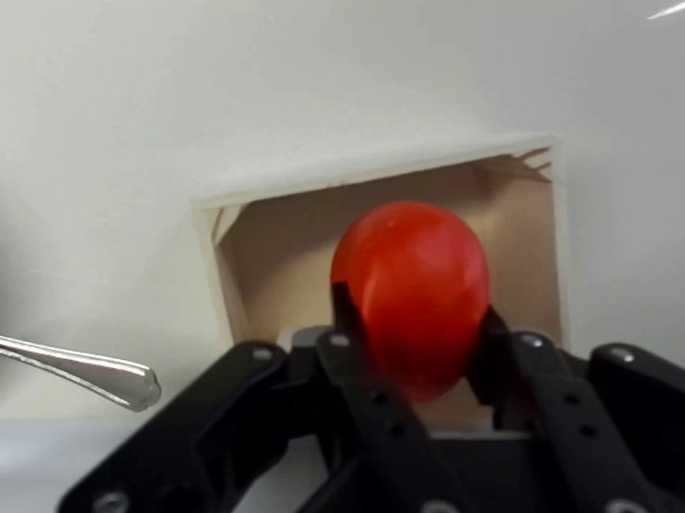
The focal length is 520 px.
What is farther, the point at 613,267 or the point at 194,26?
the point at 613,267

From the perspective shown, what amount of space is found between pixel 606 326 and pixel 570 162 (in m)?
0.088

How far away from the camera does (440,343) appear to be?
0.142 metres

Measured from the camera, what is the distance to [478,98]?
9.53 inches

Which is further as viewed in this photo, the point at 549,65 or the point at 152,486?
the point at 549,65

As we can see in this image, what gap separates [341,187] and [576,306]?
13.5 centimetres

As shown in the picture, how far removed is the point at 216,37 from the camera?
222 millimetres

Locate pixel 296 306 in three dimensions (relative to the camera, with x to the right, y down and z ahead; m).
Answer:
(-0.023, 0.024, 0.252)

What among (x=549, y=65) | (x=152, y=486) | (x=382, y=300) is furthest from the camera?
(x=549, y=65)

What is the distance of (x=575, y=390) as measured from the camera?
103 millimetres

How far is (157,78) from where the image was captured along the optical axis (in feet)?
0.729

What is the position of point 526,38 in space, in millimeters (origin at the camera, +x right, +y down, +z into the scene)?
(81, -97, 239)

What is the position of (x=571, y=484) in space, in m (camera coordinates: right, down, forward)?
(0.032, 0.032, 0.077)

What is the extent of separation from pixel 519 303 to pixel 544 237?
4.5 cm

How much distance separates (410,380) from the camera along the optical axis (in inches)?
5.62

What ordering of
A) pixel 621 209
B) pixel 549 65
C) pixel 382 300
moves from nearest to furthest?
pixel 382 300 < pixel 549 65 < pixel 621 209

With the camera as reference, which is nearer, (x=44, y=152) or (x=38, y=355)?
(x=38, y=355)

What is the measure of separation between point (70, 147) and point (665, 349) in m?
0.309

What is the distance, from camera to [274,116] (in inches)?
9.14

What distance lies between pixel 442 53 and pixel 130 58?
0.136 meters

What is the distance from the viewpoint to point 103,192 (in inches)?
9.05

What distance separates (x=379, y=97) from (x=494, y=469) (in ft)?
0.596

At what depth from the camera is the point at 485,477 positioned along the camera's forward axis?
8.8 cm
